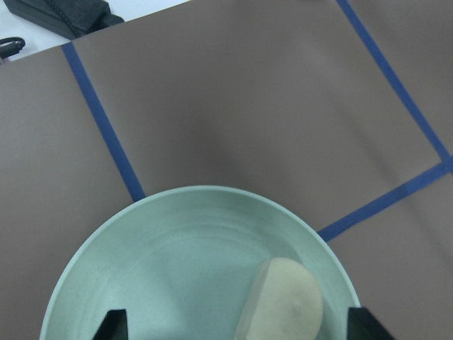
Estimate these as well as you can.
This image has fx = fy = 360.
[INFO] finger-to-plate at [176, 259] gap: 9.7 centimeters.
